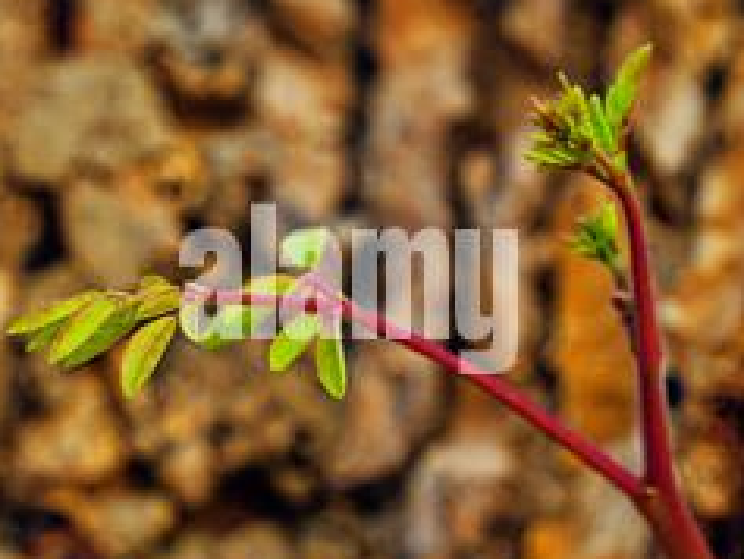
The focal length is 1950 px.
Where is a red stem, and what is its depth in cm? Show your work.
Pixel: (450, 365)
Endpoints: (189, 287), (641, 485)
Size in pixels = √((641 - 189)² + (485 - 287)²) = 493 px
True size ≈ 5.5 cm
Depth = focal length · true size / size in pixels = 1950 · 5.5 / 493 = 21.8 cm
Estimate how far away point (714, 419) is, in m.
0.286
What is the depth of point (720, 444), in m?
0.284
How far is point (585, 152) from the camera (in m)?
0.200
